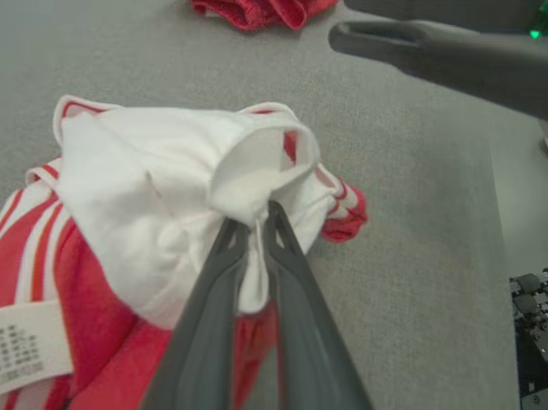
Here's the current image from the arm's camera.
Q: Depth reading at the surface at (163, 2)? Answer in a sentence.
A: The distance from the camera to the surface at (163, 2) is 35cm.
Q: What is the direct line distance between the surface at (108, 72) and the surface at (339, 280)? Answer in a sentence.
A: The Euclidean distance from the surface at (108, 72) to the surface at (339, 280) measures 27cm.
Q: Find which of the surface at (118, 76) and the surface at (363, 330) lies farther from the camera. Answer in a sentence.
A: Between the surface at (118, 76) and the surface at (363, 330), the one lying at greater depth is the surface at (118, 76).
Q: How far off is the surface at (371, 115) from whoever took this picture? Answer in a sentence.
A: The camera sees the surface at (371, 115) at a depth of 26cm.
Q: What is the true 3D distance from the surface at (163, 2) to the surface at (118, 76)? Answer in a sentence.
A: The vector from the surface at (163, 2) to the surface at (118, 76) has a length of 16cm.
